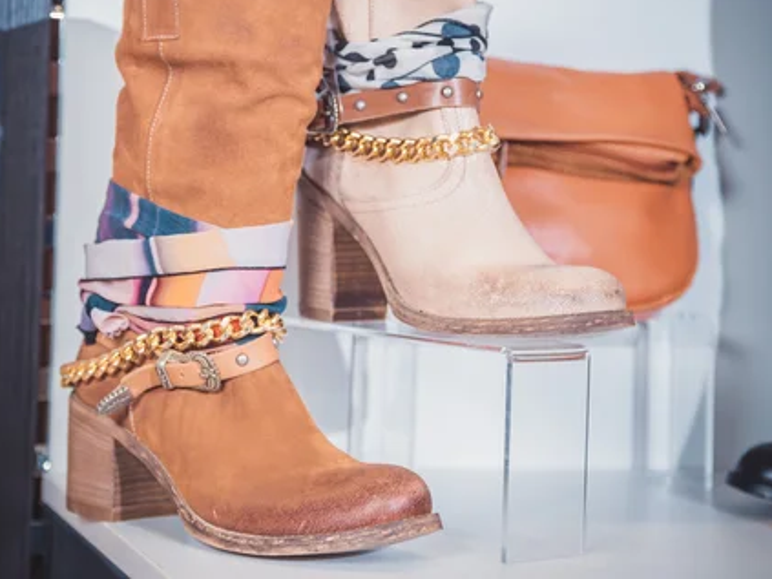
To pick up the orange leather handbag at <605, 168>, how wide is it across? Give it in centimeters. around 22.5 centimeters
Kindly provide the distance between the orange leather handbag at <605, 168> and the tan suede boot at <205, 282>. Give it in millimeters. around 400 millimeters
